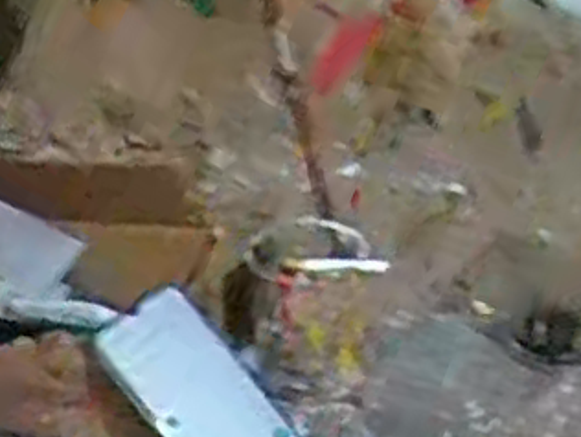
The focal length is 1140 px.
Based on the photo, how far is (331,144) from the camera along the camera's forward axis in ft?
2.656

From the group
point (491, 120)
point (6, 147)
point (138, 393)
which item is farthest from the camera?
point (6, 147)

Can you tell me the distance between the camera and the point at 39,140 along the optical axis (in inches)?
33.26

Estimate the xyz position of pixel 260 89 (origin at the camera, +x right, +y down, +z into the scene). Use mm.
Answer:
(-20, -88, 784)

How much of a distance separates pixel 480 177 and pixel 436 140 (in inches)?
1.86

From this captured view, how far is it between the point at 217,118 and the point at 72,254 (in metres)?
0.148

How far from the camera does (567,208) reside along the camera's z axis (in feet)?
2.640

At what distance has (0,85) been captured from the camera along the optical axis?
2.685ft

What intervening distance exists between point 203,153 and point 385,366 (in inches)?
7.95

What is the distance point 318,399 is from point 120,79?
26.2cm

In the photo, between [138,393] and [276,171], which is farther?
[276,171]

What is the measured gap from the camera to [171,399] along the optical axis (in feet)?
2.299

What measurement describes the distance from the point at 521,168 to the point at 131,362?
0.303m

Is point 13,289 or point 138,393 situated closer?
point 138,393

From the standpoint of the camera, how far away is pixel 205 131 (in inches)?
32.15

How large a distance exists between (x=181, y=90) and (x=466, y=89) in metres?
0.198

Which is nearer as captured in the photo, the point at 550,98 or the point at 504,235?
the point at 550,98

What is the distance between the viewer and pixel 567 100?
771 millimetres

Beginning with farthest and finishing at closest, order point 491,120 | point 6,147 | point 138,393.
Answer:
1. point 6,147
2. point 491,120
3. point 138,393

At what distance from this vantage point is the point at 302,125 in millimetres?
798

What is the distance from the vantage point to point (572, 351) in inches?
30.35

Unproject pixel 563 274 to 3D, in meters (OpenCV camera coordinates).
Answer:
(0.203, 0.042, 0.837)

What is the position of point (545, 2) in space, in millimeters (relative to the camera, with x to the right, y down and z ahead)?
(170, -144, 759)
